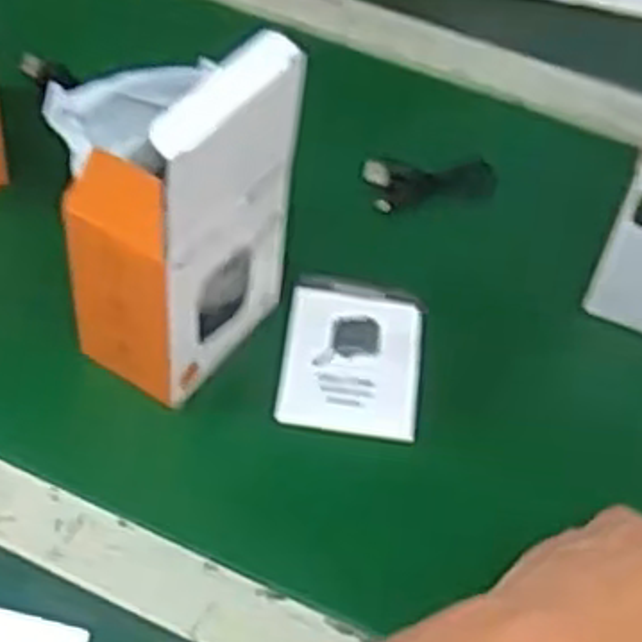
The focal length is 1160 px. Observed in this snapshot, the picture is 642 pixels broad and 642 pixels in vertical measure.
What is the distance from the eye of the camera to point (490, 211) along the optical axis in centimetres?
69.9

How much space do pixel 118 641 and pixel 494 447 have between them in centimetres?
24.0

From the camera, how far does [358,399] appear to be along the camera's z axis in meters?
0.609

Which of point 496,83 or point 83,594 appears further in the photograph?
point 496,83

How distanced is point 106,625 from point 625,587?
8.76 inches

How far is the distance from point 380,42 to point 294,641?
0.429m

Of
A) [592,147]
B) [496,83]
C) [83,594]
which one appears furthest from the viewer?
[496,83]

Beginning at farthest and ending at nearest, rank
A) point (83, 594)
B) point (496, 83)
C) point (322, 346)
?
point (496, 83) → point (322, 346) → point (83, 594)

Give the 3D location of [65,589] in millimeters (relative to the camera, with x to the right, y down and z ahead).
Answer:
(-116, 122, 518)

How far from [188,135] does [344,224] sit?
0.768 feet

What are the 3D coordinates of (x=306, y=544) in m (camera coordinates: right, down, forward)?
(-0.008, 0.127, 0.655)

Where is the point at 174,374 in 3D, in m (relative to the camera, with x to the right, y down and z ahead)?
(-0.074, 0.027, 0.580)

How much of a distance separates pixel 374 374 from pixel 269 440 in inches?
3.15

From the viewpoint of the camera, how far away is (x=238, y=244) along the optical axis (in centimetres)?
57.2

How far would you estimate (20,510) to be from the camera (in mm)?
537

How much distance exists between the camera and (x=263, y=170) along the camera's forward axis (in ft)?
1.809

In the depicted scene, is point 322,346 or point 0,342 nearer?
point 322,346

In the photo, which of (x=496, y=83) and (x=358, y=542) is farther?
(x=496, y=83)

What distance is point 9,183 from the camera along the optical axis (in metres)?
0.690

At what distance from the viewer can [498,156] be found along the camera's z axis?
2.312ft

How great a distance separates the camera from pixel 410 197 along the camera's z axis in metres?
0.705

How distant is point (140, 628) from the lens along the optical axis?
0.510 meters

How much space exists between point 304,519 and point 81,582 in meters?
0.168
